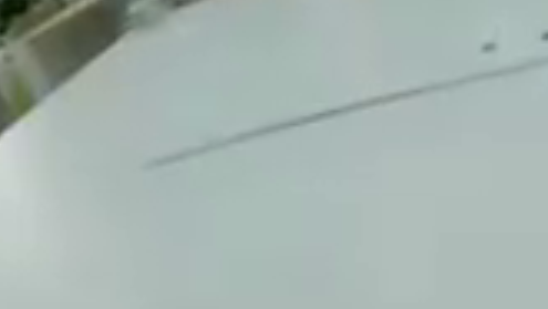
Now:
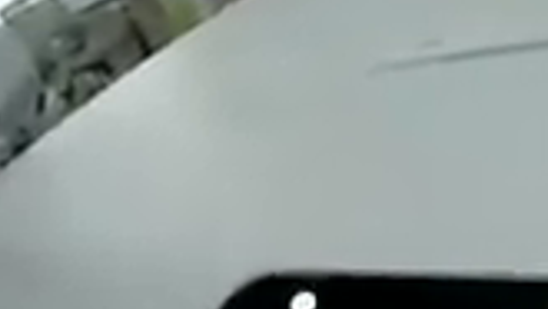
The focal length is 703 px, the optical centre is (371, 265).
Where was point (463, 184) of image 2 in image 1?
[201, 278]
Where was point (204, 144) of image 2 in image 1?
[2, 255]
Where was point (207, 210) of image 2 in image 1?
out of view
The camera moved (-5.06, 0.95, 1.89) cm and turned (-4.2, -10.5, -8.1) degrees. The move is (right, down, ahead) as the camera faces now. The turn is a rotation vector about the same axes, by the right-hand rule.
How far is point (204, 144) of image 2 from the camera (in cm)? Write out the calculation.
Same point in image 1: (2, 255)
Lens distortion: too large to triangulate
Estimated depth ≈ 42.2 cm
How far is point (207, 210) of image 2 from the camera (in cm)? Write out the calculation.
Same point in image 1: out of view, so can't triangulate
Estimated depth ≈ 33.7 cm
